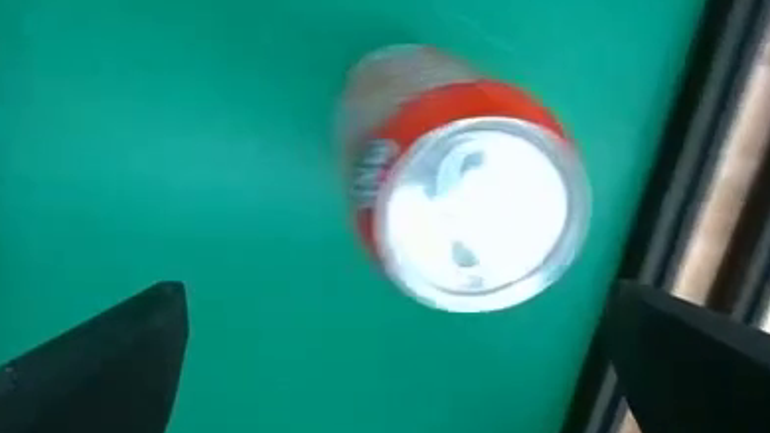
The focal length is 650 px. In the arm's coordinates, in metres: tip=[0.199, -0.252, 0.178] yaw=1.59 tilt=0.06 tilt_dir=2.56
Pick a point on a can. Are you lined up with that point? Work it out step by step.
Can: pixel (462, 208)
Spot straight below the gripper: (381, 207)
Offset right in the image ~ 0.022 m
Offset up in the image ~ -0.001 m
Image right, in the arm's axes = (cos(yaw), sin(yaw)) = (cos(1.59), sin(1.59)) = (-0.019, 1.000)
Image up, in the arm's axes = (-sin(yaw), cos(yaw)) = (-1.000, -0.019)
Move = offset right * image right + offset up * image up = 0.022 * (-0.019, 1.000) + (-0.001) * (-1.000, -0.019) = (0.001, 0.022) m
Target = tip + move = (0.199, -0.252) + (0.001, 0.022) = (0.200, -0.230) m
Distance to move = sqrt(0.001**2 + 0.022**2) = 0.022 m
Lined up (within 0.02 m)? 0.022 >= 0.02, so no
